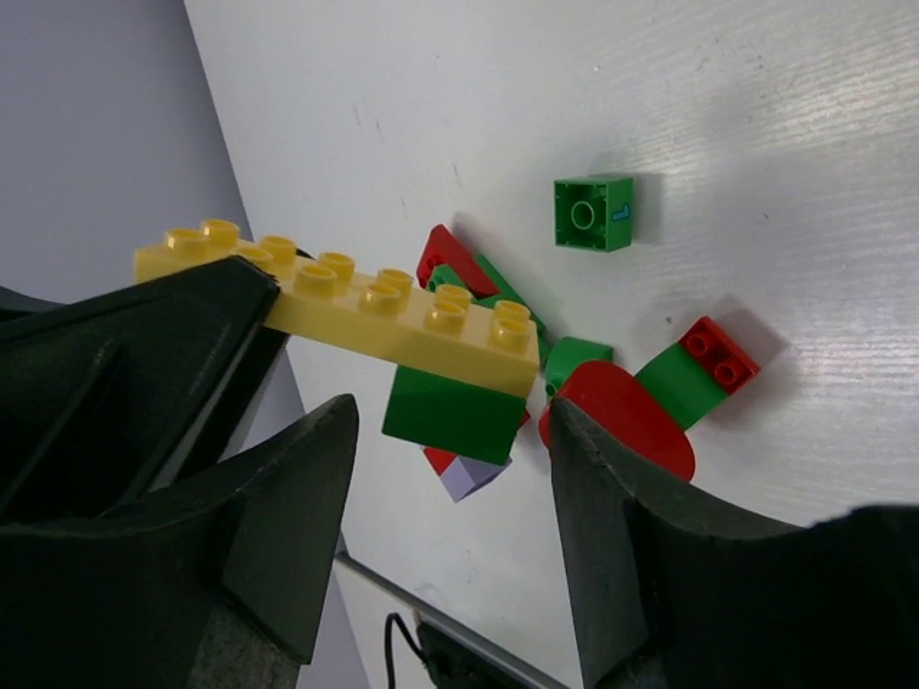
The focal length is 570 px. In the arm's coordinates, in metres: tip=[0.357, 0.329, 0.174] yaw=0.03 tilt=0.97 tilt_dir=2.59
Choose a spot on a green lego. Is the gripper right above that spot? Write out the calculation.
Green lego: pixel (453, 409)
Where the gripper would land: (450, 411)
Gap right in the image ≈ 0.012 m
Gap up in the image ≈ 0.009 m
Image right, in the arm's axes = (cos(yaw), sin(yaw)) = (cos(0.03), sin(0.03)) = (1.000, 0.030)
Image up, in the arm's axes = (-sin(yaw), cos(yaw)) = (-0.030, 1.000)
Move = gap right × image right + gap up × image up = 0.012 × (1.000, 0.030) + 0.009 × (-0.030, 1.000) = (0.012, 0.009) m
New position = tip + move = (0.357, 0.329) + (0.012, 0.009) = (0.369, 0.338) m
Distance to move = √(0.012² + 0.009²) = 0.015 m
Lined up (within 0.02 m)? 0.015 < 0.02, so yes
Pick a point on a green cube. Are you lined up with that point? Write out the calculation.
Green cube: pixel (595, 211)
Where the gripper would land: (450, 411)
Gap right in the image ≈ -0.061 m (measured in the arm's xy plane; from this camera angle, the point appears right of the landing spot)
Gap up in the image ≈ 0.029 m
Image right, in the arm's axes = (cos(yaw), sin(yaw)) = (cos(0.03), sin(0.03)) = (1.000, 0.030)
Image up, in the arm's axes = (-sin(yaw), cos(yaw)) = (-0.030, 1.000)
Move = gap right × image right + gap up × image up = -0.061 × (1.000, 0.030) + 0.029 × (-0.030, 1.000) = (-0.062, 0.027) m
New position = tip + move = (0.357, 0.329) + (-0.062, 0.027) = (0.295, 0.356) m
Distance to move = √((-0.062)² + 0.027²) = 0.068 m
Lined up (within 0.02 m)? 0.068 ≥ 0.02, so no
